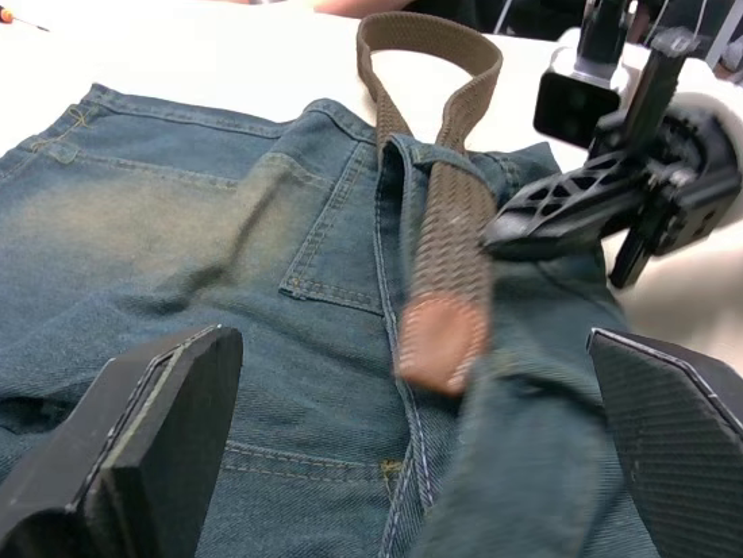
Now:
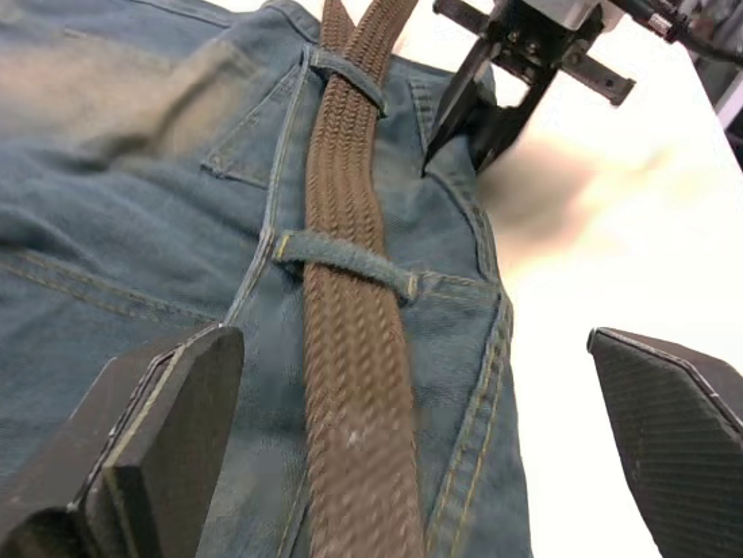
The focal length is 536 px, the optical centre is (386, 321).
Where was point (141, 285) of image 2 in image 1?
[245, 434]
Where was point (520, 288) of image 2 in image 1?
hidden
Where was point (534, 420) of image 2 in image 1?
hidden
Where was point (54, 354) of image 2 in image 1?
hidden
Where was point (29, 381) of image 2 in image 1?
hidden
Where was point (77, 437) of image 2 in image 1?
on the gripper
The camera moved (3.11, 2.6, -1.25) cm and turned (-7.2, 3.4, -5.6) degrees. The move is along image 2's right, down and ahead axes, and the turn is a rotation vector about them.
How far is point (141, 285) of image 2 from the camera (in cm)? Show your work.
Same point in image 1: (245, 434)
Lens distortion: small
Without the rotation = (245, 434) rotated by (7.2, -3.4, 5.6) degrees = (206, 351)
Parallax in y = 351 - 285 = 66 px
Pixels from centre = 351 - 321 = 30 px
Depth = (focal length · move down - pixels from centre · move ahead) / parallax = (536 · 2.6 - 30 · (-1.25)) / 66 = (1393.6 - (-37.5)) / 66 = 1431.1 / 66 = 21.7 cm
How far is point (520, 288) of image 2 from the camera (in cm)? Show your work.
Same point in image 1: hidden, so can't triangulate
Estimated depth ≈ 26.5 cm
